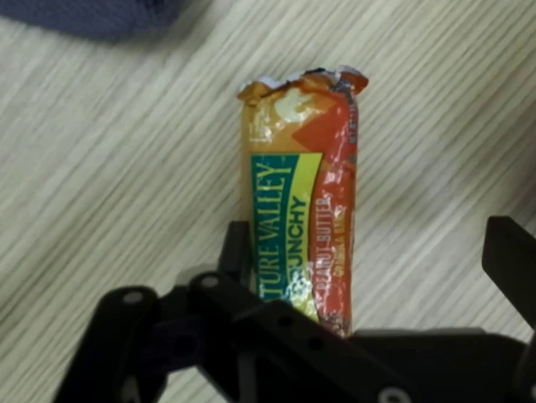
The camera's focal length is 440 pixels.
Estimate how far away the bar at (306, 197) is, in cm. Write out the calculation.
Physical span ≈ 4.0 cm
Opposite edges: (243, 193), (355, 201)
Span in pixels = √((355 − 243)² + (201 − 193)²) = 112 px
Depth = focal length × physical span ÷ span in pixels = 440 × 4.0 ÷ 112 = 15.7 cm
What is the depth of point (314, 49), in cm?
17.0
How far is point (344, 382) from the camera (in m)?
0.07
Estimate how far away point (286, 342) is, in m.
0.08
